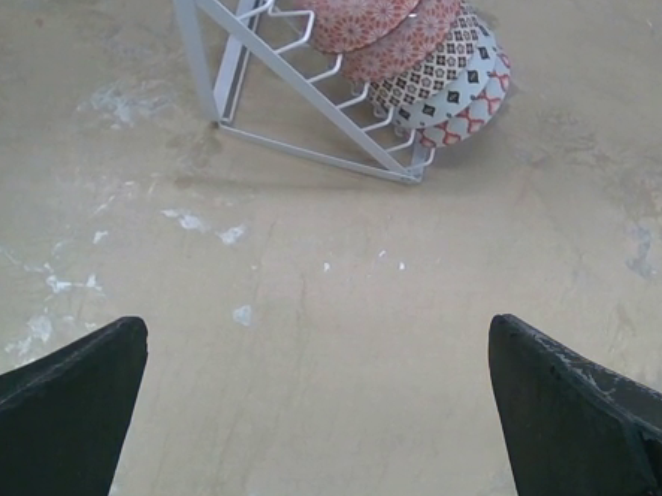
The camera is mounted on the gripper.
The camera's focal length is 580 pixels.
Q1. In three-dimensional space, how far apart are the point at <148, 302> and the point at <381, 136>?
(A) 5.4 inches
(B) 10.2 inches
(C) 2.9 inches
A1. (B)

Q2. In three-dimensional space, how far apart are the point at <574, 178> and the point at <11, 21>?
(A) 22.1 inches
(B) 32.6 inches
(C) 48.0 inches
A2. (A)

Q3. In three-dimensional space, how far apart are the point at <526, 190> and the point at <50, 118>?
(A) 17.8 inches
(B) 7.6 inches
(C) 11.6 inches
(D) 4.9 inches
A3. (A)

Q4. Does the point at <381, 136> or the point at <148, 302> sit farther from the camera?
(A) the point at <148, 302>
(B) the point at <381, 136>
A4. (B)

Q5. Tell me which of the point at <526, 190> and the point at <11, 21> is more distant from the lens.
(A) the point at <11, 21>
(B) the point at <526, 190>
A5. (B)

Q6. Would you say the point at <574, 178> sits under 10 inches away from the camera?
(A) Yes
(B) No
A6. (B)

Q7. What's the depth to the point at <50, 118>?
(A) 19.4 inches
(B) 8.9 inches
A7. (A)

